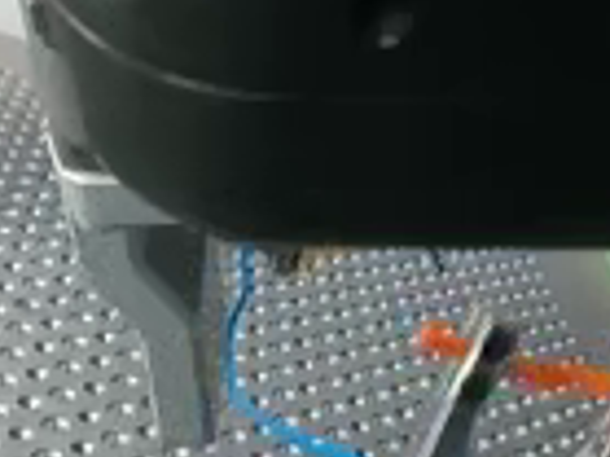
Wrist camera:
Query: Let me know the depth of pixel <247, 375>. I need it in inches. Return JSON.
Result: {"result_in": 20.0}
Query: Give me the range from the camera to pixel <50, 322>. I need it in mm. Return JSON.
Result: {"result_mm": 499}
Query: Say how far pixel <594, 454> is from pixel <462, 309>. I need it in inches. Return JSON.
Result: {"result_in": 17.8}
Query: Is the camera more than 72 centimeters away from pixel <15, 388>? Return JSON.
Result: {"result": false}
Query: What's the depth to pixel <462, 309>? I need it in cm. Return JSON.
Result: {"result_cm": 63.7}
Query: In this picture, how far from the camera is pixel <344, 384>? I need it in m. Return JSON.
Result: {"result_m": 0.525}
